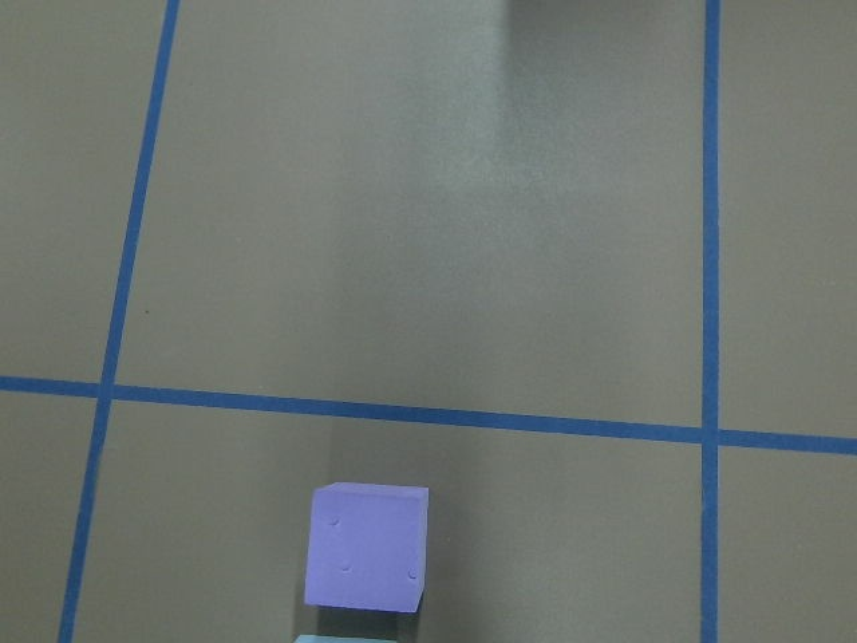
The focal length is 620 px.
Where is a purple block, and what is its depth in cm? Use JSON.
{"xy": [367, 528], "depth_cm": 33.9}
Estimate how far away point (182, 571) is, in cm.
40.0
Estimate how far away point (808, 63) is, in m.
0.430
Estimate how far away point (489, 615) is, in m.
0.383
